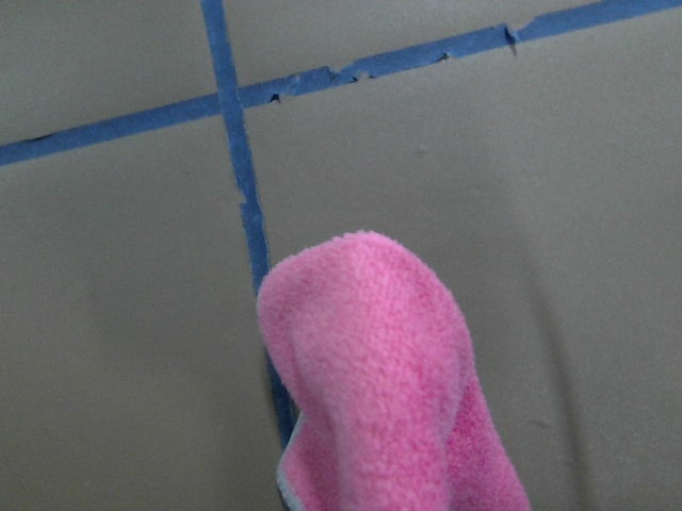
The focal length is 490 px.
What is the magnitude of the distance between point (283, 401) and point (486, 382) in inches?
3.51

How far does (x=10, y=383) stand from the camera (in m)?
0.235

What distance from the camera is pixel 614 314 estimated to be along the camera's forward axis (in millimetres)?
207

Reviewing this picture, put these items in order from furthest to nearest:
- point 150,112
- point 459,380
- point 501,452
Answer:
point 150,112, point 501,452, point 459,380

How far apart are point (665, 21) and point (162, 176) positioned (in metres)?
0.230

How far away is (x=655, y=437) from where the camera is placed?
20.4cm

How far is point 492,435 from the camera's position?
0.556 ft

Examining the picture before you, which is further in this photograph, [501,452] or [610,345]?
[610,345]

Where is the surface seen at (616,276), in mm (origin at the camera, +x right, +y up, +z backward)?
(115, -9, -207)

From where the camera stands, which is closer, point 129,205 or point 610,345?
point 610,345

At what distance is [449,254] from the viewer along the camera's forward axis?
21.4 cm

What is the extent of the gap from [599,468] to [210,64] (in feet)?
0.807

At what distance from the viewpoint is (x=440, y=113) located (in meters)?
0.216

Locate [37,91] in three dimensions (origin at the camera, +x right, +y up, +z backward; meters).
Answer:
(-0.146, 0.078, -0.236)

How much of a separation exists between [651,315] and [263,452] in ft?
0.581

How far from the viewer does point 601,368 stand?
0.207 metres

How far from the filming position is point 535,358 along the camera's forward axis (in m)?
0.210

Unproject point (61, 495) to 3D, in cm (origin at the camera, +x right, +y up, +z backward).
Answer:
(-13.2, -11.4, -23.1)

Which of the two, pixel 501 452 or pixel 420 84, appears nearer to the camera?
pixel 501 452

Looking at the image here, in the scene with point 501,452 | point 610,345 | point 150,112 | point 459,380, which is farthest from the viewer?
point 150,112

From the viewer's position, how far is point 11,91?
0.238 metres

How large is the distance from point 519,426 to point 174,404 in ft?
0.504

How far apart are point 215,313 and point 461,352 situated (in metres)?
0.118
